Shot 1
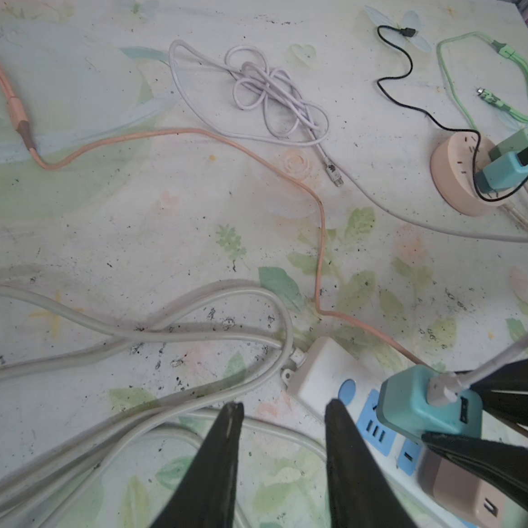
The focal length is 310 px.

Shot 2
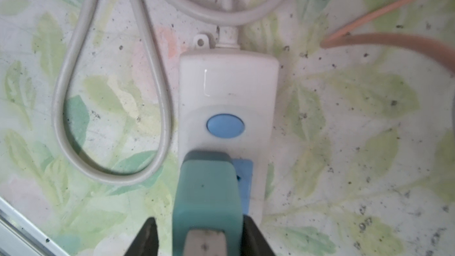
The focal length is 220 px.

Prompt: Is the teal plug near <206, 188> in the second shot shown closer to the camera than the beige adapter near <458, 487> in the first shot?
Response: Yes

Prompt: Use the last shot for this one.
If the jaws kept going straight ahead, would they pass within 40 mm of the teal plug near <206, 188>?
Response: Yes

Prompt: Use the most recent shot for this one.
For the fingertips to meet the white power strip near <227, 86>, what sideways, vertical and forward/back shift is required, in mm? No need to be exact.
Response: Right 16 mm, up 45 mm, forward 41 mm

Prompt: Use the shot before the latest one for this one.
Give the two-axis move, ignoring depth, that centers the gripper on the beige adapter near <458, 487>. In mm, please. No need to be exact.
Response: Right 118 mm, down 138 mm

